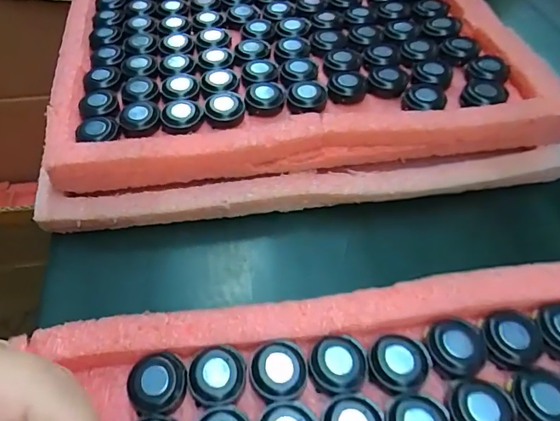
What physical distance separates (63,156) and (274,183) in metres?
0.145

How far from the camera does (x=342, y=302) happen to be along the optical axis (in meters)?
0.271

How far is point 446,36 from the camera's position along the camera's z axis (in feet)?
1.330

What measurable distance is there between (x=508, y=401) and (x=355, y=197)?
143mm

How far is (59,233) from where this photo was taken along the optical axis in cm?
32.5

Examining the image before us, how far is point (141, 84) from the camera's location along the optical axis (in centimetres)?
34.8

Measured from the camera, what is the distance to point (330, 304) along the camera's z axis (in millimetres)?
270

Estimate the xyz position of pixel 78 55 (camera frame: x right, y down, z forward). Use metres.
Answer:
(-0.169, -0.130, 0.374)

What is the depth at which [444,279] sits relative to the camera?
0.284 meters

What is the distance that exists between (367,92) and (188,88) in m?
0.137

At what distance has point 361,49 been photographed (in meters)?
0.393

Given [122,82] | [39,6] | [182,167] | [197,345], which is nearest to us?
[197,345]

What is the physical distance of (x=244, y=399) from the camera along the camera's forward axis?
0.823ft

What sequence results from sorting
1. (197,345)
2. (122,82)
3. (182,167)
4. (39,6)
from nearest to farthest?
1. (197,345)
2. (182,167)
3. (122,82)
4. (39,6)

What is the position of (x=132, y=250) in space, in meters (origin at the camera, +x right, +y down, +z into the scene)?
(-0.106, 0.029, 0.335)

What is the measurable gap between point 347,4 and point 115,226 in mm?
292

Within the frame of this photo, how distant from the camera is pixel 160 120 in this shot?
330 mm

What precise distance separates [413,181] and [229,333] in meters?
0.166

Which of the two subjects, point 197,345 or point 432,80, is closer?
point 197,345

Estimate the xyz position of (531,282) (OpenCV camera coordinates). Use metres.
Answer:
(0.137, 0.039, 0.287)

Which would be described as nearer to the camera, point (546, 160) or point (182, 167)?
point (182, 167)

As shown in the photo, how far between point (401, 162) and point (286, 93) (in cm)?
9.7

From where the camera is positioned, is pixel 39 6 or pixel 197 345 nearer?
pixel 197 345
